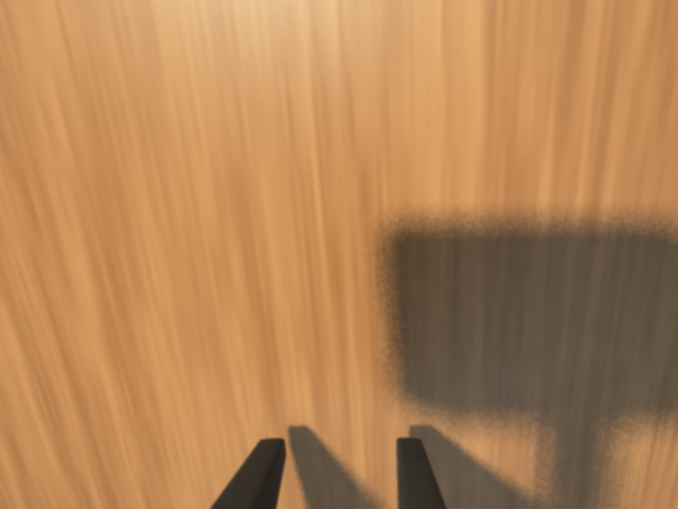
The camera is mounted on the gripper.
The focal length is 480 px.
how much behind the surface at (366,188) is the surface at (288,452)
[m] 0.024m
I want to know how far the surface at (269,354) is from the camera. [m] 0.105m
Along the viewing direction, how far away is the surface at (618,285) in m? 0.092m
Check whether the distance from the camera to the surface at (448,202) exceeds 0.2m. no
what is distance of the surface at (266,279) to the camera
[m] 0.099m
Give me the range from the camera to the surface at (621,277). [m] 0.092m
